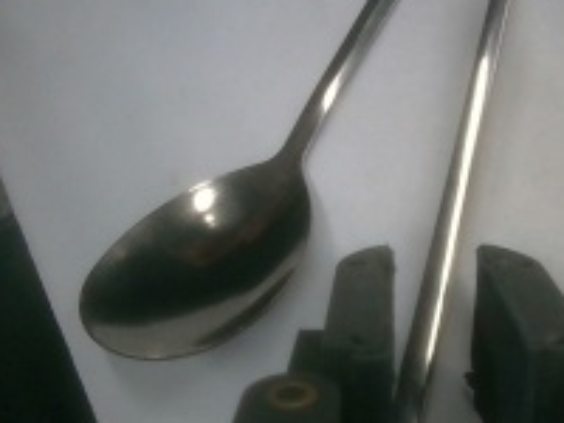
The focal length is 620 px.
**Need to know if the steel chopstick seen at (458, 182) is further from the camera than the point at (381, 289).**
yes

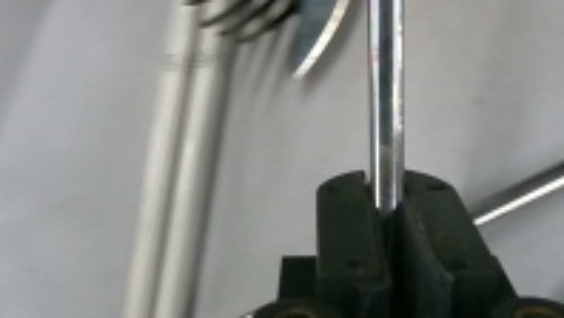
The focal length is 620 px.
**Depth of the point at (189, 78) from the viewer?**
about 17.6 centimeters

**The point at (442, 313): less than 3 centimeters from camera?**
no

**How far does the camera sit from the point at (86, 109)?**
about 18.2 centimeters

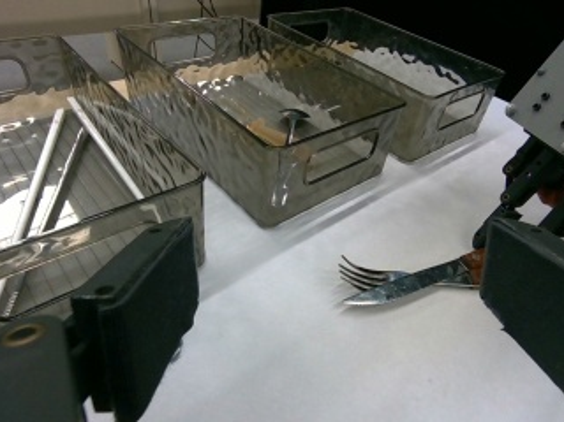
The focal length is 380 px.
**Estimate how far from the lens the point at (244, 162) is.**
about 28.7 centimeters

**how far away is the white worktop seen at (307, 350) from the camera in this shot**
about 23.0 centimeters

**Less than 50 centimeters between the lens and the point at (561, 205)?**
yes

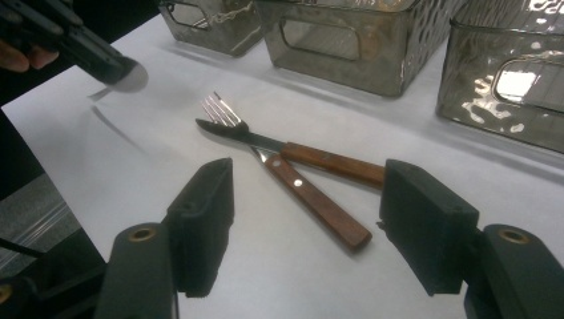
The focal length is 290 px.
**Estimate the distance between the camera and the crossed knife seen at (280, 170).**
about 21.8 centimeters

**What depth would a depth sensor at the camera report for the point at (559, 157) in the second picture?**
about 14.8 centimeters

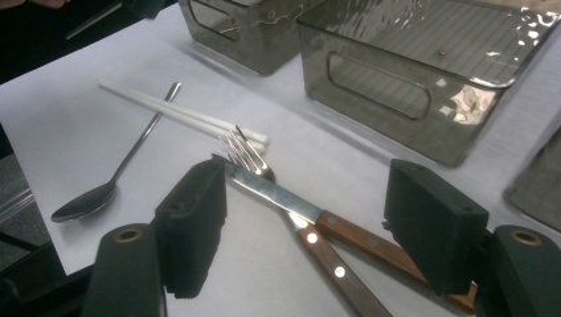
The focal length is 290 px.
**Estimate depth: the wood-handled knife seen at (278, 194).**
about 21.2 centimeters

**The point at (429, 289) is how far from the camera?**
about 16.4 centimeters

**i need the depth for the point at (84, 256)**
about 20.9 centimeters

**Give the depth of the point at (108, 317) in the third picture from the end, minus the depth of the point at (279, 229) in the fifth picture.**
-13.5 centimeters

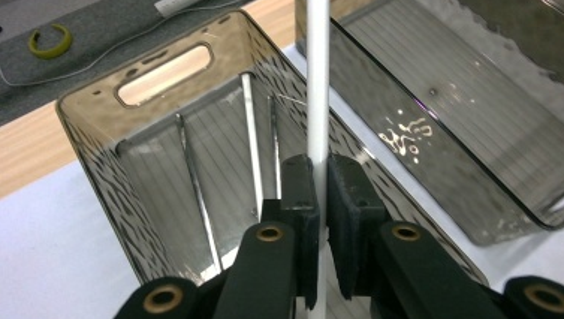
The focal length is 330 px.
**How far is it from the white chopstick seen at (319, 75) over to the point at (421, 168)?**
about 19.8 centimeters

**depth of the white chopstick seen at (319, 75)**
about 8.9 centimeters

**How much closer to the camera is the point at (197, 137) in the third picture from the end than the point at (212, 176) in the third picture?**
5.8 centimeters

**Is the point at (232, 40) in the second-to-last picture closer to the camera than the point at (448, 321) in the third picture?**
no

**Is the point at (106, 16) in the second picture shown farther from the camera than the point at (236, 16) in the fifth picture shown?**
no

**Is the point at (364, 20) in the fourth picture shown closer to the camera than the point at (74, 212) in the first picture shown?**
no

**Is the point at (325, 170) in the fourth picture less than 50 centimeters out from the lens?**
yes

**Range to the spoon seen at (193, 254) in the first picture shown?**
about 12.1 centimeters

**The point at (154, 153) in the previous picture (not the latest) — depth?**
about 26.4 centimeters

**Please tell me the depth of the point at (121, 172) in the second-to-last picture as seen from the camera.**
about 25.6 centimeters

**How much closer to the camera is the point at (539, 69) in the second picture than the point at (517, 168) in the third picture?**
12.6 centimeters

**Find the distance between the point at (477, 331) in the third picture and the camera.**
about 24.8 centimeters

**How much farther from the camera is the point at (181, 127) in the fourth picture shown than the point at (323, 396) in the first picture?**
23.1 centimeters

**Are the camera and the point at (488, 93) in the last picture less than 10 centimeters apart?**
no

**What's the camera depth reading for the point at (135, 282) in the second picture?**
about 16.4 centimeters

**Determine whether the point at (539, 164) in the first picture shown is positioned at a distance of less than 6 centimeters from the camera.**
no

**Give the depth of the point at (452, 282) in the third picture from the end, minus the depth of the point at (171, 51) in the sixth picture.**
-17.9 centimeters

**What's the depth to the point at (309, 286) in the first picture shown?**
about 12.3 centimeters

